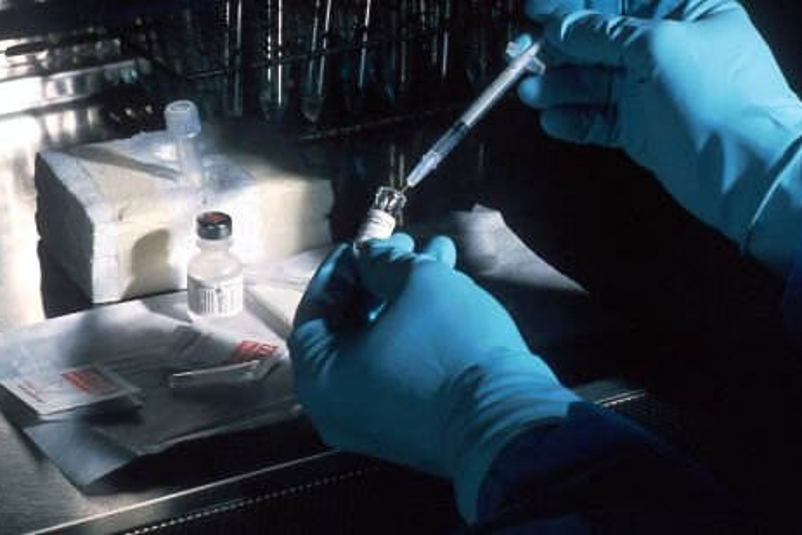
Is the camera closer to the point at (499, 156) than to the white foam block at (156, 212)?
No
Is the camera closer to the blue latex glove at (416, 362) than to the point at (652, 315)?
Yes
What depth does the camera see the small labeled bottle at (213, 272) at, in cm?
114.1 cm
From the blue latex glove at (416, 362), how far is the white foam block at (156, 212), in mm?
230 mm
